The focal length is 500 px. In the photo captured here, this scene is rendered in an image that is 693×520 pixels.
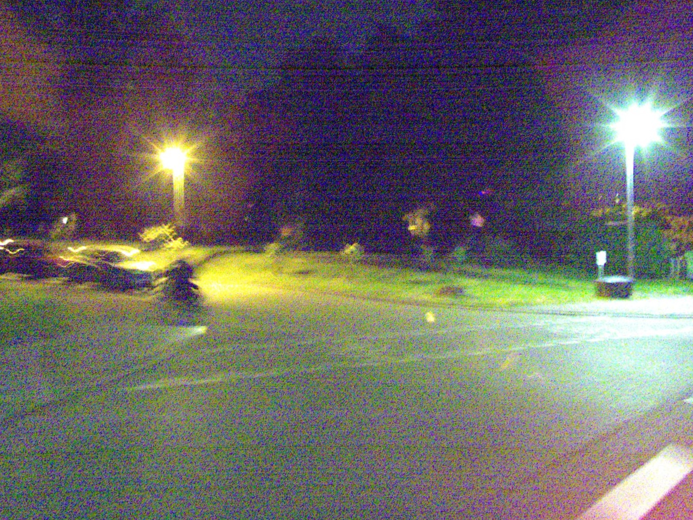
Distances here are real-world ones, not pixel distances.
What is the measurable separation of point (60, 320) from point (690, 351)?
10946 mm

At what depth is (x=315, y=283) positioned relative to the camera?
2019 cm

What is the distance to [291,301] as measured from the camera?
1489cm

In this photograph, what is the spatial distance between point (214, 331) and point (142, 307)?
387cm

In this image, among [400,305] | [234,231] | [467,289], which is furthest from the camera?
[234,231]

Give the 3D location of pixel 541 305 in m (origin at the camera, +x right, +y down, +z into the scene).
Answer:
(5.41, 1.22, 14.06)

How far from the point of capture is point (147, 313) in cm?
1091

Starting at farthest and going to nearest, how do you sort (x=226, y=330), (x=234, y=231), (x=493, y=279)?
(x=234, y=231)
(x=493, y=279)
(x=226, y=330)

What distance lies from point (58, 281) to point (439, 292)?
14823 millimetres

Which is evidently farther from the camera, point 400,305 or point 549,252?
point 549,252

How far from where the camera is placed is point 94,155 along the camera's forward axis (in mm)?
38957

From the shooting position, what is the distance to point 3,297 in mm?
11726

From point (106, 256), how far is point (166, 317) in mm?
7615

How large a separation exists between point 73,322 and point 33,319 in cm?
70

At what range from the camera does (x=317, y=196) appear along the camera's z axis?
31.1 meters

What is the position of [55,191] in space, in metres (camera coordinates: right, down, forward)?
(-21.92, -5.00, 36.93)

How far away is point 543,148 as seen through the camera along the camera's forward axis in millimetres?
25802

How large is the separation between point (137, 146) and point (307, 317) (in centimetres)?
3440

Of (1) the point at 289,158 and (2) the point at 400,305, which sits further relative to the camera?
(1) the point at 289,158

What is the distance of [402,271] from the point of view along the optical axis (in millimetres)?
22991

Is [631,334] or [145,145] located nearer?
[631,334]

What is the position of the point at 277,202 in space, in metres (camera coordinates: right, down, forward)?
(-4.42, -3.58, 31.82)

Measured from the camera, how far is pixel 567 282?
22.5 metres
